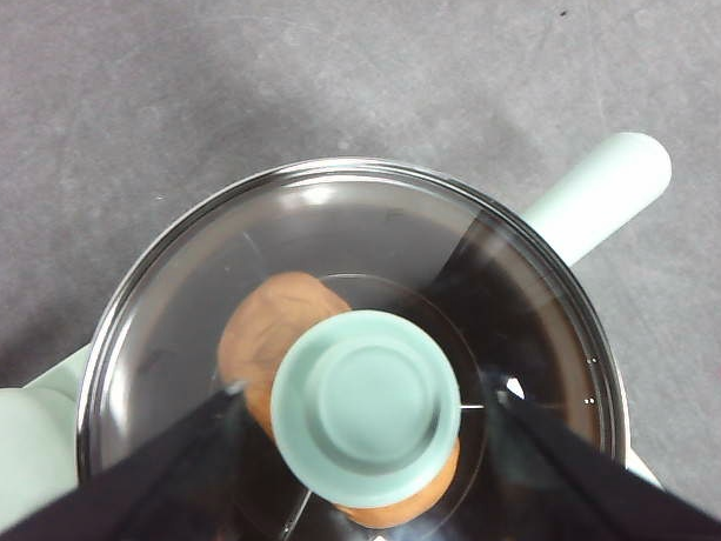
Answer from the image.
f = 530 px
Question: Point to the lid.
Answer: (351, 361)

